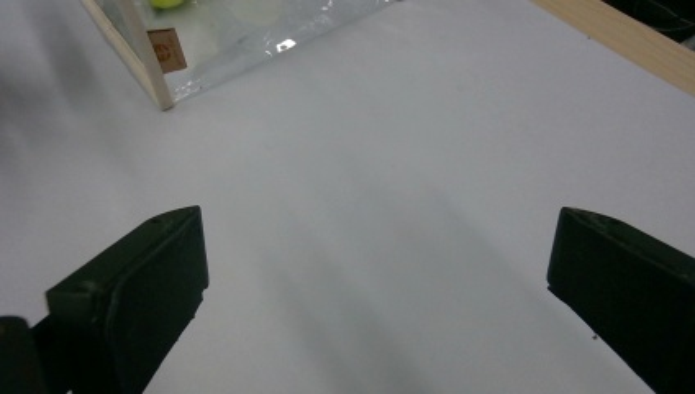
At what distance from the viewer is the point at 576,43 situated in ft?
1.034

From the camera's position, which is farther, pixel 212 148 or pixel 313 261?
pixel 212 148

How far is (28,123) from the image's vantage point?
265mm

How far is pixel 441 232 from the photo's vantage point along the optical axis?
22.6 cm

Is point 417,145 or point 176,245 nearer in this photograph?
point 176,245

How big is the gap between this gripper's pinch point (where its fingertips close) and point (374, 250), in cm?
11.0

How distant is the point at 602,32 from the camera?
0.354m

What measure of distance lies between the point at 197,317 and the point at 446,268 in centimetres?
14.6

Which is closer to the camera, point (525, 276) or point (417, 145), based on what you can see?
point (525, 276)

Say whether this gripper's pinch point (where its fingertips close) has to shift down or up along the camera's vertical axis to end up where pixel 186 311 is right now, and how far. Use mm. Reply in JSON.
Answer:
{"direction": "down", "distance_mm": 18}

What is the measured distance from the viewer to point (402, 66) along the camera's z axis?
0.299 m

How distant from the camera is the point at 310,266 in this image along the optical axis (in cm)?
21.4

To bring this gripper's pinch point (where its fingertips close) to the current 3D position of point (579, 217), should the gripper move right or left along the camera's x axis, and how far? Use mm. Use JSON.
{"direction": "right", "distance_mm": 45}

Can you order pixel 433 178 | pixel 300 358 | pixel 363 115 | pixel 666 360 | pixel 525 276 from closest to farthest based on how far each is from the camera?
pixel 666 360, pixel 300 358, pixel 525 276, pixel 433 178, pixel 363 115

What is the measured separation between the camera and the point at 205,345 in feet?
0.628

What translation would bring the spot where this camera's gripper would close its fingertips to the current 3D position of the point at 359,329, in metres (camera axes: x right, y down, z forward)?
(-0.002, 0.067, 0.084)

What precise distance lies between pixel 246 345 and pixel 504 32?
330 mm

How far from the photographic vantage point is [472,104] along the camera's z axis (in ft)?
0.916

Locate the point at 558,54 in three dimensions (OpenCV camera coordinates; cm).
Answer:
(18.4, -12.3, 30.8)

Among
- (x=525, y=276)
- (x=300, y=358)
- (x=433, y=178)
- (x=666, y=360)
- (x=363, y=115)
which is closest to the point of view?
(x=666, y=360)

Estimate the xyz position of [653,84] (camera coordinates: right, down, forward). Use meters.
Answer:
(0.251, -0.092, 0.290)

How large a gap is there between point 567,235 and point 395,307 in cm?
13.2

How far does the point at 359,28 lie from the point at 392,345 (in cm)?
26.7

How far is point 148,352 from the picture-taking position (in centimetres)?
6.4

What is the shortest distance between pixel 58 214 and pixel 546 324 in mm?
306

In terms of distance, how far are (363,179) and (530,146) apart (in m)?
0.126

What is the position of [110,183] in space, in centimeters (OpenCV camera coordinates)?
(-16.0, -0.9, 24.0)
